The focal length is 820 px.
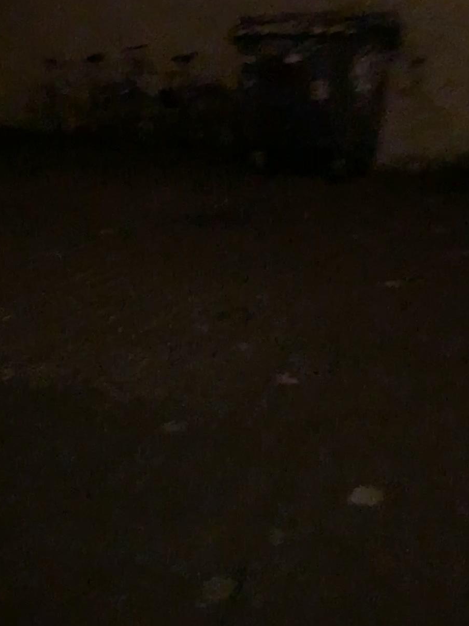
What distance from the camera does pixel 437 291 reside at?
186 inches

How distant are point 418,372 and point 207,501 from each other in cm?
150

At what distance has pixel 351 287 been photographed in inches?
187

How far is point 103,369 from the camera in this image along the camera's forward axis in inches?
139

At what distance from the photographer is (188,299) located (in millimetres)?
4517

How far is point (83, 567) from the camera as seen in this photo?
6.96 feet

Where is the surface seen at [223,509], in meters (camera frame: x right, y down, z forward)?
(-0.03, 0.59, 2.44)

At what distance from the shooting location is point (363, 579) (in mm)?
2132

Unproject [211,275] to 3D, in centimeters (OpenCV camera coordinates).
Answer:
(-13, -22, 493)

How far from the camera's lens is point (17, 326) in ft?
13.1

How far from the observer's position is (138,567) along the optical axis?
2.13 meters

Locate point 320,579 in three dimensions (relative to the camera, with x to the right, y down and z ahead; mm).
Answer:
(226, 694, 2121)

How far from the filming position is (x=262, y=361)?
3688 mm
